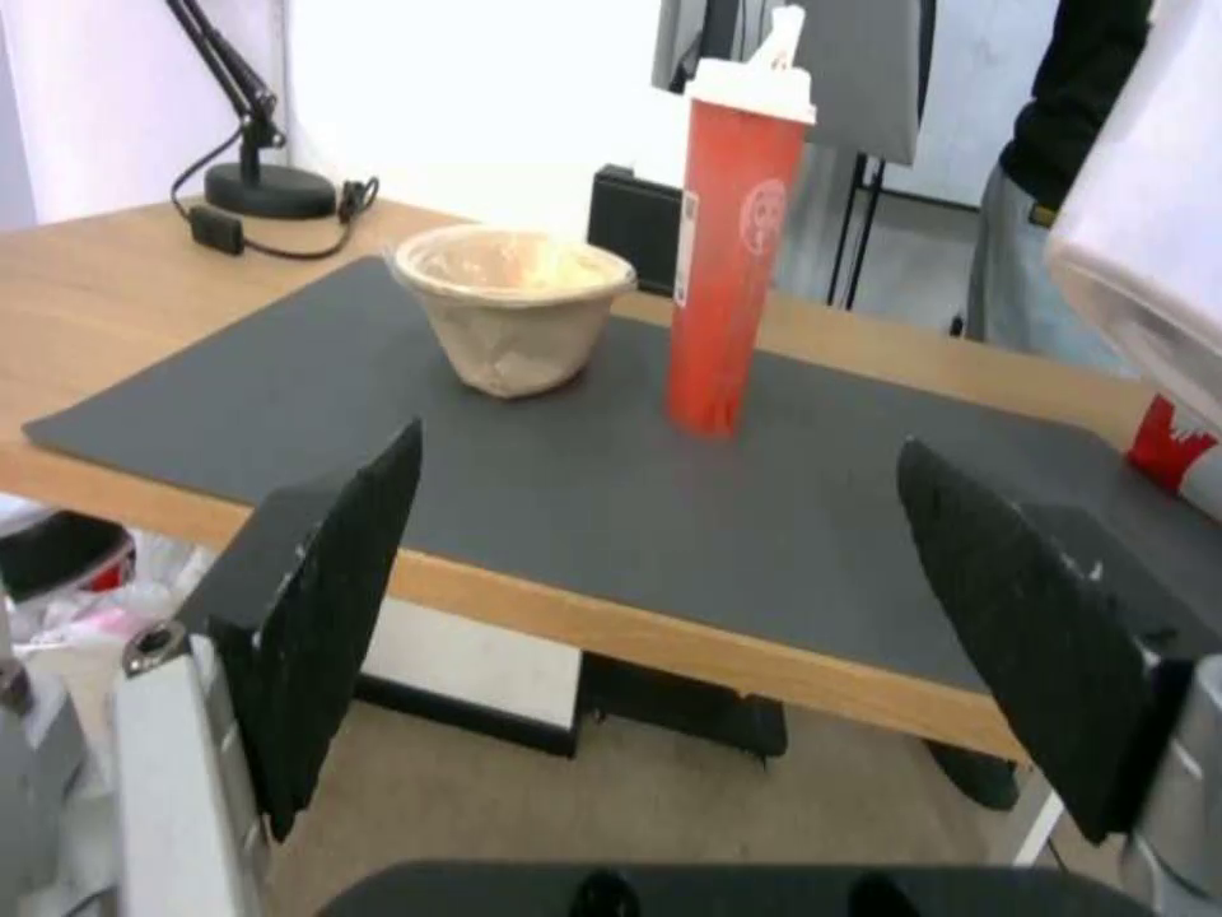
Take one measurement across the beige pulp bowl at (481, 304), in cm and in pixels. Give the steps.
True span ≈ 13.4 cm
Opposite edges: (409, 287), (598, 334)
Apparent span = √((598 − 409)² + (334 − 287)²) = 195 px
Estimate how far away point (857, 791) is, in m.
1.285
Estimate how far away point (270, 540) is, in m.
0.089
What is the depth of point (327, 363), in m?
0.427
